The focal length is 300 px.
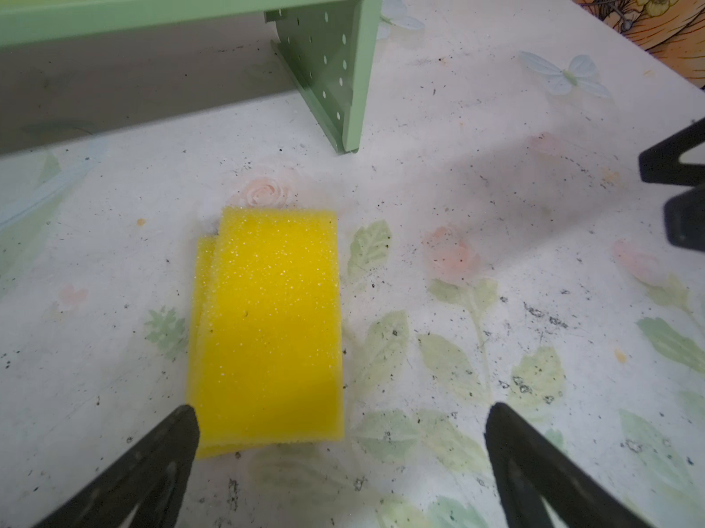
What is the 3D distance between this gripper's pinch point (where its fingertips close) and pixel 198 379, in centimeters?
7.4

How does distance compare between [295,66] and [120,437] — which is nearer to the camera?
[120,437]

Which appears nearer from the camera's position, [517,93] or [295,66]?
[295,66]

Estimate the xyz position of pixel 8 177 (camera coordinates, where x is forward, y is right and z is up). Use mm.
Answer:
(212, -258, 60)

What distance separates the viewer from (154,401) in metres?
0.16

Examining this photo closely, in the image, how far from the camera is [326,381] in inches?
5.46

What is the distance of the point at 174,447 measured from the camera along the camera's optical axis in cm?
8.3

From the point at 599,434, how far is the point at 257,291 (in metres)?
0.22

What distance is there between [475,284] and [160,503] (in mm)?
206

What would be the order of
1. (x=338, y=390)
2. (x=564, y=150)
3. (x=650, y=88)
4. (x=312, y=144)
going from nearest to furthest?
(x=338, y=390) < (x=312, y=144) < (x=564, y=150) < (x=650, y=88)

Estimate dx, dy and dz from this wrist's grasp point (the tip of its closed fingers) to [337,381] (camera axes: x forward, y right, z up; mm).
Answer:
(45, -3, -3)

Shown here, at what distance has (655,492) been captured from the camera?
0.584 ft

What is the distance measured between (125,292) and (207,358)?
0.321 feet

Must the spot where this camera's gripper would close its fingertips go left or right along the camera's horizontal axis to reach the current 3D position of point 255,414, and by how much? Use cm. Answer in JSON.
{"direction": "left", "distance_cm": 3.8}

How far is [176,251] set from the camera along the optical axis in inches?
8.04

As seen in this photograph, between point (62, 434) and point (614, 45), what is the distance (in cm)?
68.9

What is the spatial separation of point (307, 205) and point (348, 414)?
0.470 feet

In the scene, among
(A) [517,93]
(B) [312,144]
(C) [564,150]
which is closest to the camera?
(B) [312,144]

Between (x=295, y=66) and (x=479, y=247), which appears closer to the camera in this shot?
(x=479, y=247)

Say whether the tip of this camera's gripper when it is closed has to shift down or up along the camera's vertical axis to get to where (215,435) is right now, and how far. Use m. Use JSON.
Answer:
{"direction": "down", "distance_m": 0.019}

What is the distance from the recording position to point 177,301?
19.0 cm

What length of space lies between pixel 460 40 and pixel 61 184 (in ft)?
1.47

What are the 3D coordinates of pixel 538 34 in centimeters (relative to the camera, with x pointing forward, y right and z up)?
(40.8, 25.6, 29.6)

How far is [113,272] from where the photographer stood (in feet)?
0.63

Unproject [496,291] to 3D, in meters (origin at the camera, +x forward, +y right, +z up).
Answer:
(0.222, 0.105, -0.018)

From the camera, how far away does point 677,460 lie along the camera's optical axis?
0.19 meters

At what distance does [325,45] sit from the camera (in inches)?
9.30
